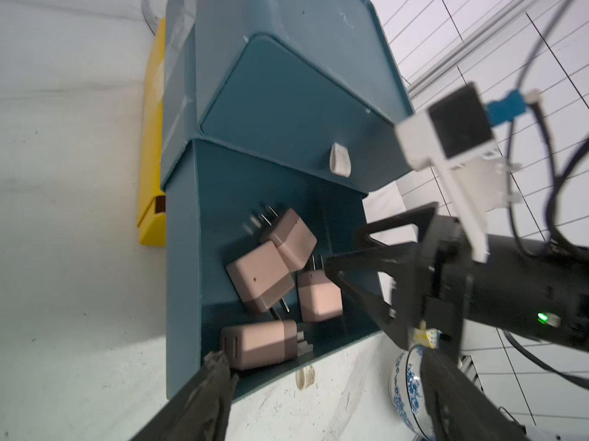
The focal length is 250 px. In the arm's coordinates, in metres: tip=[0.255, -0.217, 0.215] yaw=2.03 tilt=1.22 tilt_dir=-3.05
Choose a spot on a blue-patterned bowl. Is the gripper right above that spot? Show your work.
Blue-patterned bowl: pixel (404, 382)
Where the gripper would land: (155, 382)
Offset right in the picture ≈ 0.005 m
Offset up in the picture ≈ -0.008 m
Picture right, in the arm's axes = (cos(yaw), sin(yaw)) = (cos(2.03), sin(2.03)) = (-0.443, 0.896)
Picture up, in the arm's axes = (-sin(yaw), cos(yaw)) = (-0.896, -0.443)
Move = offset right × picture right + offset up × picture up = 0.005 × (-0.443, 0.896) + (-0.008) × (-0.896, -0.443) = (0.005, 0.008) m
Goal = tip + move = (0.255, -0.217) + (0.005, 0.008) = (0.260, -0.209) m
Distance to move = √(0.005² + 0.008²) = 0.009 m
Lined up (within 0.02 m)? 0.009 < 0.02, so yes
